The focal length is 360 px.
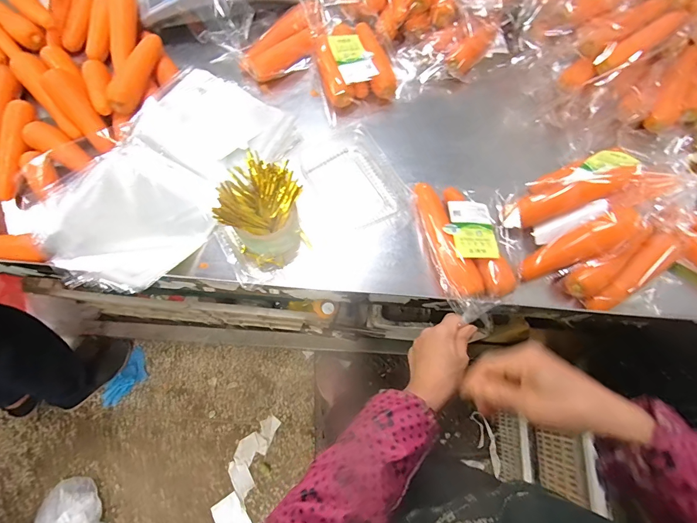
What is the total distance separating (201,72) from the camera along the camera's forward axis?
0.646 meters

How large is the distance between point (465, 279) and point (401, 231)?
0.142 m

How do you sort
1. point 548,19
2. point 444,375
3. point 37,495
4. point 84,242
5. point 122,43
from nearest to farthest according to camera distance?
point 444,375 → point 84,242 → point 122,43 → point 548,19 → point 37,495

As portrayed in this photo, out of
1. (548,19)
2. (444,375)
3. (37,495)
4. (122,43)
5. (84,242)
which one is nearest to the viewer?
(444,375)

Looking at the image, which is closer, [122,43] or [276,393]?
[122,43]

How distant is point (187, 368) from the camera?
1.301 metres

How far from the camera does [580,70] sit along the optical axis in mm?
637

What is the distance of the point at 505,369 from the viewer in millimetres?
366

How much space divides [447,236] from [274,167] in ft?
0.872

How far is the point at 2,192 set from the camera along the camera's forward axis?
56.3 cm

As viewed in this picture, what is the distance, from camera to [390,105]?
0.661 metres

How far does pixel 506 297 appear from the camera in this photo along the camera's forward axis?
51.0 centimetres

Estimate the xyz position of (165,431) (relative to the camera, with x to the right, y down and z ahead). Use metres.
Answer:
(-0.624, 0.581, 1.224)

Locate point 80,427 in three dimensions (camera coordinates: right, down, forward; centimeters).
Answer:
(-90.1, 55.8, 120.4)

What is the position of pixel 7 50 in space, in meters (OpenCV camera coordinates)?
(-0.622, -0.385, 0.654)

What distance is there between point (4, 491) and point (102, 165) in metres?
1.263

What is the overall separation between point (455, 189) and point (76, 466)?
1443 millimetres

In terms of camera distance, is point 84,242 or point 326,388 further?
point 326,388

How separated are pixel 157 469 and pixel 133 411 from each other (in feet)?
0.691

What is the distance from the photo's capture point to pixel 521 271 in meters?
0.522

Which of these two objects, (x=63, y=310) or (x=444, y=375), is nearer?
(x=444, y=375)

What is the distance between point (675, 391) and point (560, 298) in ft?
0.742

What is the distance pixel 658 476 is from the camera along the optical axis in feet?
1.019
